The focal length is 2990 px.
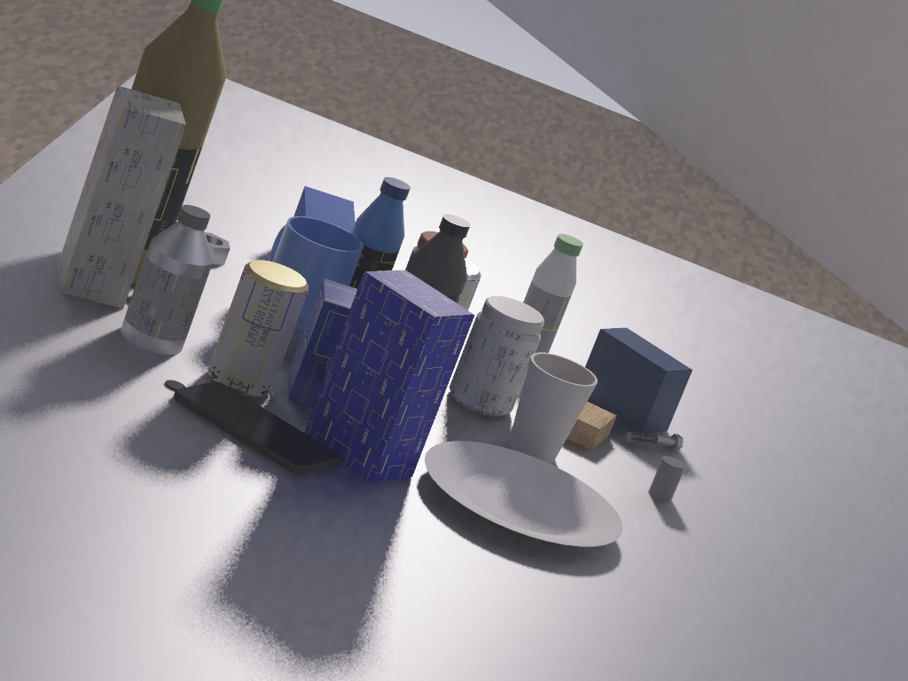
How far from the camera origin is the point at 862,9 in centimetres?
690.4

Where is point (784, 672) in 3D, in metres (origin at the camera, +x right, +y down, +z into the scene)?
(0.306, 0.307, 2.763)

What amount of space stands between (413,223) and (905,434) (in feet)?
2.108

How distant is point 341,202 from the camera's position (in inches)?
131.81

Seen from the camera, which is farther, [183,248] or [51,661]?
[183,248]

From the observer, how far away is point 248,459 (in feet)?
9.113

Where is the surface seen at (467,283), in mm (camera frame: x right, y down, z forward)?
(14, -60, 3147)

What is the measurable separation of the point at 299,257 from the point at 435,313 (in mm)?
334

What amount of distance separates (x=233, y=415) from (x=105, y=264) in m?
0.254

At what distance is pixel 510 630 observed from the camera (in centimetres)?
263.3

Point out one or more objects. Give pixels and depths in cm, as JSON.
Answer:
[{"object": "jar", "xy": [497, 356], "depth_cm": 307.6}, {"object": "box", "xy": [121, 197], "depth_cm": 296.9}]

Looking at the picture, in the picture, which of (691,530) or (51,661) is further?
(691,530)

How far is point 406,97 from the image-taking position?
6.984 m

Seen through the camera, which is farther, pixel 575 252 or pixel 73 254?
pixel 575 252

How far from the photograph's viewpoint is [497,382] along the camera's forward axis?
3.086 meters

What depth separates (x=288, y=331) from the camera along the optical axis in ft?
9.529

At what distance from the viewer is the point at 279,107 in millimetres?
3876

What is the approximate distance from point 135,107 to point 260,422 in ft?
1.138
